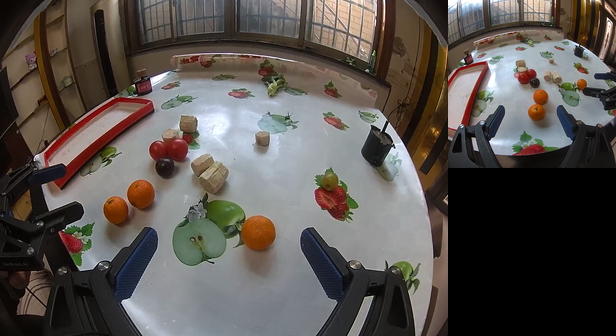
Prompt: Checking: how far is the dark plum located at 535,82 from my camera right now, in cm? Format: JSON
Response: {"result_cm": 22.2}

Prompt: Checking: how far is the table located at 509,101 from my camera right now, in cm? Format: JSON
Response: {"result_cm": 20.0}

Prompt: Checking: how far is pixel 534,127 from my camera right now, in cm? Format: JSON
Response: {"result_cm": 15.2}

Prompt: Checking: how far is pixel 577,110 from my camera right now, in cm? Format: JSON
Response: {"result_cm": 17.9}

